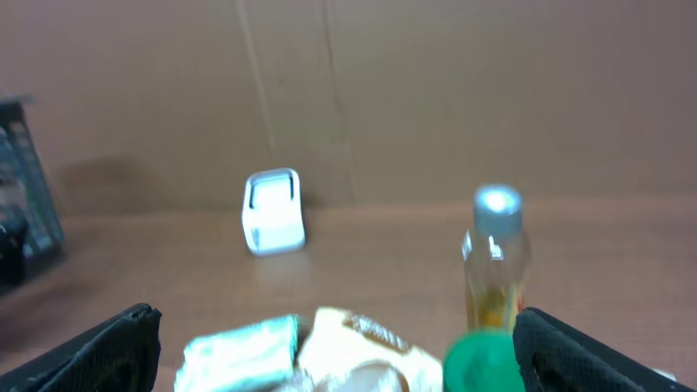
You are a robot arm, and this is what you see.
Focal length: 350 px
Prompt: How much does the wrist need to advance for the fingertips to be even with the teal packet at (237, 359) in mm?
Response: about 156 millimeters

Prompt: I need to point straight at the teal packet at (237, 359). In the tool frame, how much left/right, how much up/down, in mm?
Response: left by 99 millimeters and down by 199 millimeters

